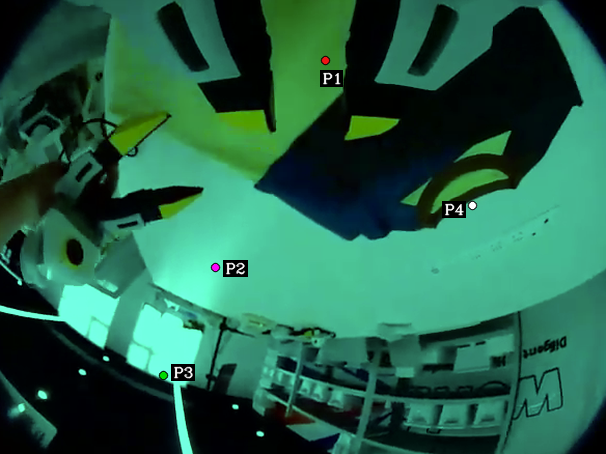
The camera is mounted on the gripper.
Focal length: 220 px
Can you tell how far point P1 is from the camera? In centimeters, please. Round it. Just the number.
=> 13
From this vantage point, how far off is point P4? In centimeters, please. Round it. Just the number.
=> 20
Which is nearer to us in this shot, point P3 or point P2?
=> point P2
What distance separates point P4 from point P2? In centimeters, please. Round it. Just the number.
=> 60
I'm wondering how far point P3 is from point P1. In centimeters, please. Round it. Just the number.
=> 625
